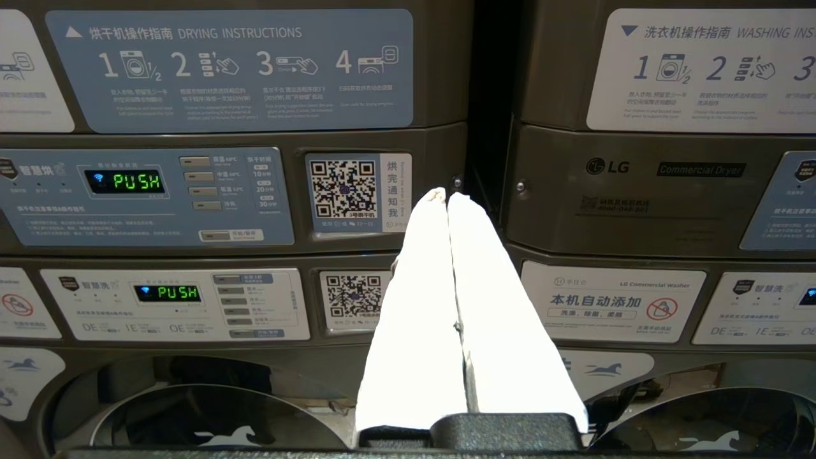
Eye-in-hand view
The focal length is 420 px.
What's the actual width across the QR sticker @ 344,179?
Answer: 0.063m
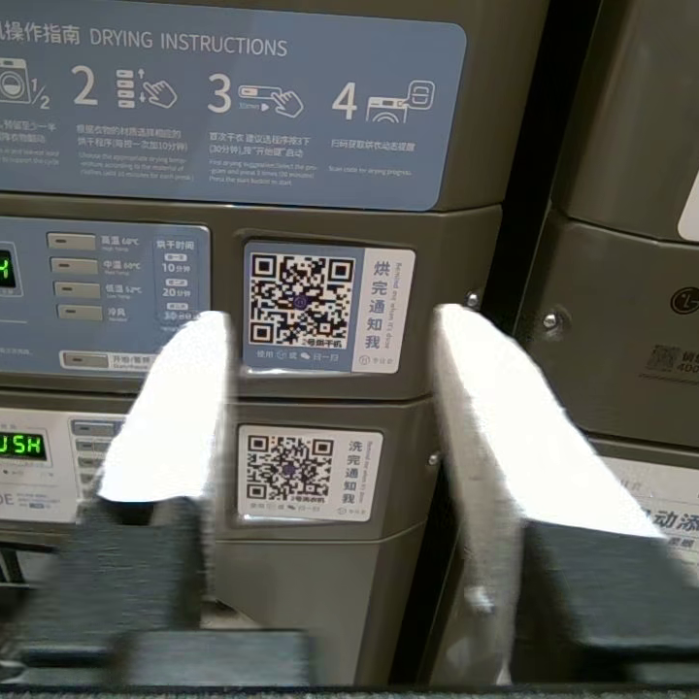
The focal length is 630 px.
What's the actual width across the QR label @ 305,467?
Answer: 0.099m
